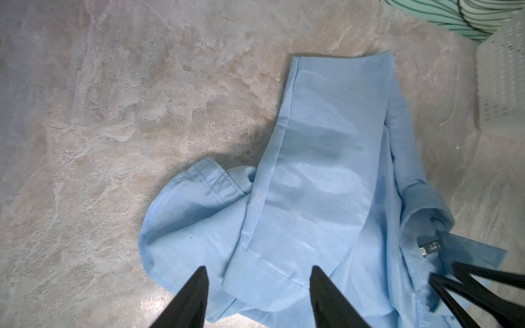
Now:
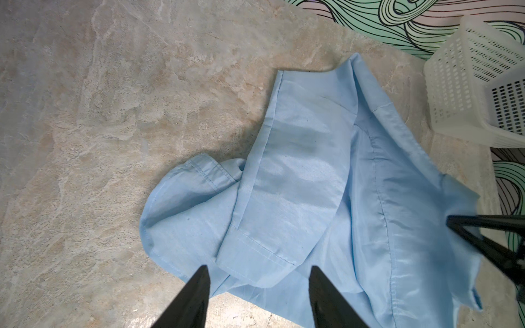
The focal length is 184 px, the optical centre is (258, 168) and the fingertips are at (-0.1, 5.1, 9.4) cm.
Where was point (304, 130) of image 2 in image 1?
[325, 131]
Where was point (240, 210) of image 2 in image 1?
[249, 229]
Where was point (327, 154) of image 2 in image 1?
[353, 160]
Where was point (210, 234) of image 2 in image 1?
[215, 253]
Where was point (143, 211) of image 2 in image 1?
[144, 223]
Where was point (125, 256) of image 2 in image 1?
[125, 269]
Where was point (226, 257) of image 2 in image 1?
[233, 280]
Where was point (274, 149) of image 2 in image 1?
[290, 155]
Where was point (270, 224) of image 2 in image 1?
[283, 245]
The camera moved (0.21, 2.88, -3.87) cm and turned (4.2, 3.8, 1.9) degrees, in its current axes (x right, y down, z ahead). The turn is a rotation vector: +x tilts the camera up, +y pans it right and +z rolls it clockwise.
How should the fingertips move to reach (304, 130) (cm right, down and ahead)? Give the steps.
In image 1: (325, 131)
Lens distortion: small
With the camera's turn undone = (325, 131) rotated by (-4.2, -3.8, -1.9) degrees = (310, 144)
Shift in y = 144 - 130 = 14 px
Pixels from centre = 144 - 168 = -24 px
Depth = (focal length × move down - pixels from centre × move ahead) / shift = (184 × 2.88 - (-24) × (-3.87)) / 14 = (529.92 - 92.88) / 14 = 437.04 / 14 = 31.2 cm
Right of the camera ≈ 7.8 cm
Down from the camera ≈ -6.0 cm
Offset = (right, down, depth) - fingertips = (7.8, -6.0, 31.2) - (-0.1, 5.1, 9.4) = (7.9, -11.1, 21.8) cm
Would the fingertips close on that exact spot? no
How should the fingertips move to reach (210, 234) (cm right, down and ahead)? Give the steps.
In image 1: (215, 253)
Lens distortion: small
With the camera's turn undone = (215, 253) rotated by (-4.2, -3.8, -1.9) degrees = (203, 273)
Shift in y = 273 - 234 = 39 px
Pixels from centre = 273 - 168 = 105 px
Depth = (focal length × move down - pixels from centre × move ahead) / shift = (184 × 2.88 - 105 × (-3.87)) / 39 = (529.92 - (-406.35)) / 39 = 936.27 / 39 = 24.0 cm
Right of the camera ≈ -6.3 cm
Down from the camera ≈ 8.0 cm
Offset = (right, down, depth) - fingertips = (-6.3, 8.0, 24.0) - (-0.1, 5.1, 9.4) = (-6.2, 2.9, 14.6) cm
Would the fingertips close on that exact spot? no
